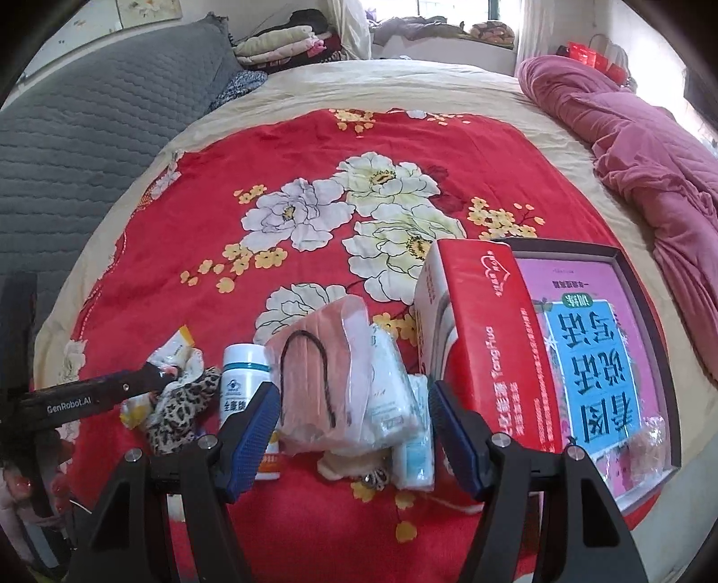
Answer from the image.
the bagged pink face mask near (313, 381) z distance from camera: 0.167 m.
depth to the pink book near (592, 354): 0.207 m.
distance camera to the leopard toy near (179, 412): 0.177 m.
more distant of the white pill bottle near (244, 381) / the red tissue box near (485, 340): The white pill bottle.
